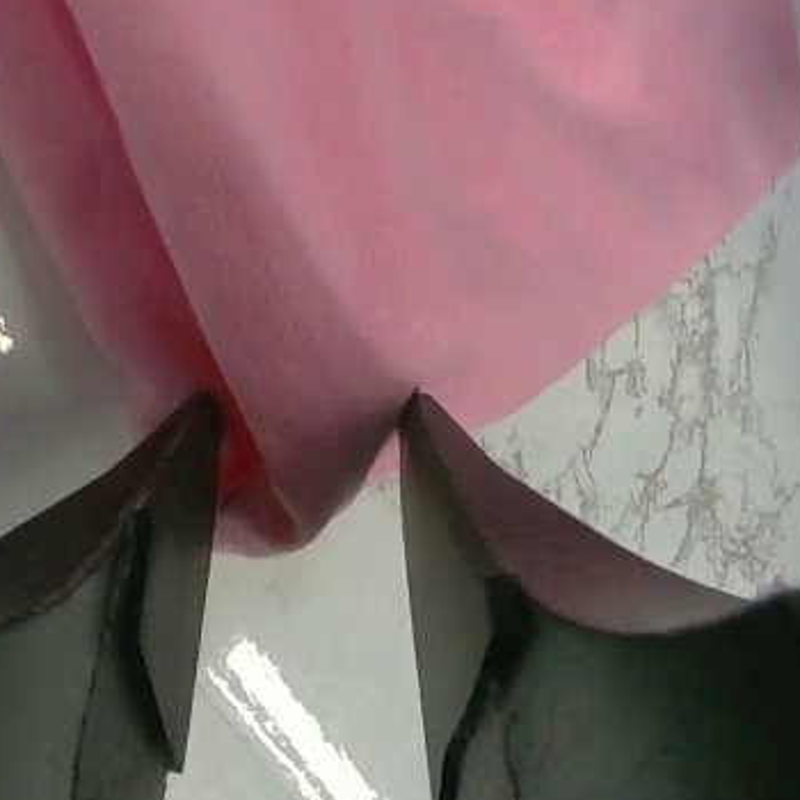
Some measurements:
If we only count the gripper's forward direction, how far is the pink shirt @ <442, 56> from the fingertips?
6.3 cm
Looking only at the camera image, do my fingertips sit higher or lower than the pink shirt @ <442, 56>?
Lower
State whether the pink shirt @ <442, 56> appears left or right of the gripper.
Right
